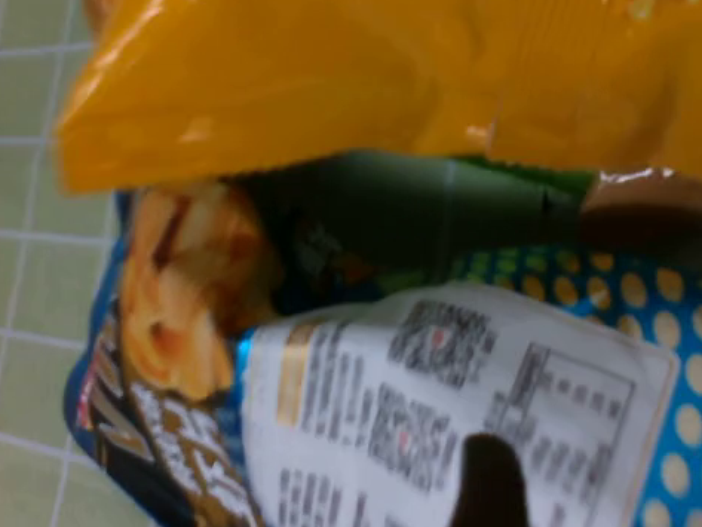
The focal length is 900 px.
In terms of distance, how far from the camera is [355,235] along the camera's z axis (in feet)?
0.928

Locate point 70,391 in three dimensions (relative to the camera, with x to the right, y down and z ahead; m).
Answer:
(-0.103, 0.047, 0.334)

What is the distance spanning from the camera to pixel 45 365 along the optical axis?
0.352 m

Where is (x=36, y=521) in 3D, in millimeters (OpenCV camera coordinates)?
(-117, 96, 341)

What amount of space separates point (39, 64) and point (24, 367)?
0.128 meters

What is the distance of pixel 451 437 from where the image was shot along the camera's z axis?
0.167 m

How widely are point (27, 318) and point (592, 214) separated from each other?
0.235 m

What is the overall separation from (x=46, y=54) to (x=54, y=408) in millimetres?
149

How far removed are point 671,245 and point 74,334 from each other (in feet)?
0.729

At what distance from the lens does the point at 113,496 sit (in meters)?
0.320

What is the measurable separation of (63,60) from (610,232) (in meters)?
0.249

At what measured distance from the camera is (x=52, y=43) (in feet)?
1.256

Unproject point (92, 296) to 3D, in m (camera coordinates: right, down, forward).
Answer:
(-0.098, 0.012, 0.344)

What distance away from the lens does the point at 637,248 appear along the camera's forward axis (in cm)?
23.2

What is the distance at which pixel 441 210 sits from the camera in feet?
0.877

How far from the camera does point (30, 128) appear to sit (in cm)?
38.1

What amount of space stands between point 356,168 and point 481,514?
20.2 cm

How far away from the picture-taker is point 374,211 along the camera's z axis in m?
0.280
